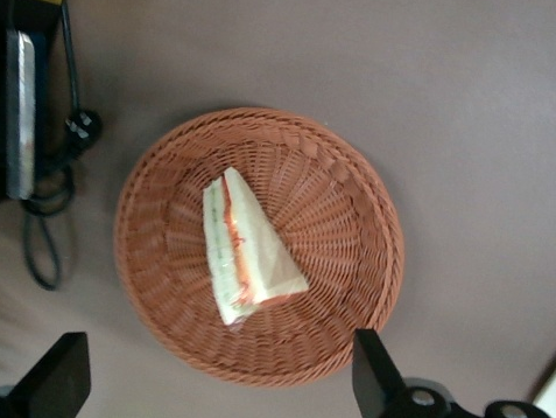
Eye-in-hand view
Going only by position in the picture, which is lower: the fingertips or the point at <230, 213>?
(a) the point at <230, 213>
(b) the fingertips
b

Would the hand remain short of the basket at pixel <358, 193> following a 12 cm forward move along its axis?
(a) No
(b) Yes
b

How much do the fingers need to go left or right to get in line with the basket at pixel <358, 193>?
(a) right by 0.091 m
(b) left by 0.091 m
a

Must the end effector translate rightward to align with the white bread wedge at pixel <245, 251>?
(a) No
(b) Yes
a

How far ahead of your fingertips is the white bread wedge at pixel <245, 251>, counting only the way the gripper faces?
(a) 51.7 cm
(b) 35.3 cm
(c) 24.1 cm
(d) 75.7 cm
c

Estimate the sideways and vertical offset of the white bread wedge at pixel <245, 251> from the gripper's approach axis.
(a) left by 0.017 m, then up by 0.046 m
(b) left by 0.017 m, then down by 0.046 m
b

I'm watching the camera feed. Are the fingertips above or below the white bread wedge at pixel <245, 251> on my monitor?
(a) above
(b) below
b

